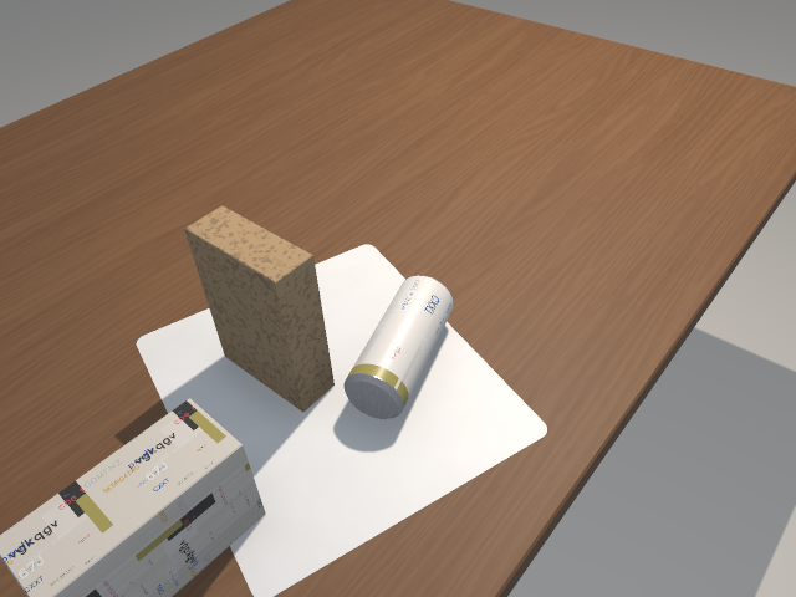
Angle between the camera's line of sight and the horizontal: 43°
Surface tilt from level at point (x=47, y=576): 0°
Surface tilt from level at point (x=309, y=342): 90°
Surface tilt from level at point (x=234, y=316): 90°
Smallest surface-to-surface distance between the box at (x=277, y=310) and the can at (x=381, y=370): 21 millimetres
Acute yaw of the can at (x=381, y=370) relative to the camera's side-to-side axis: 68°
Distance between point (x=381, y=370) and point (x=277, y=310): 99 millimetres
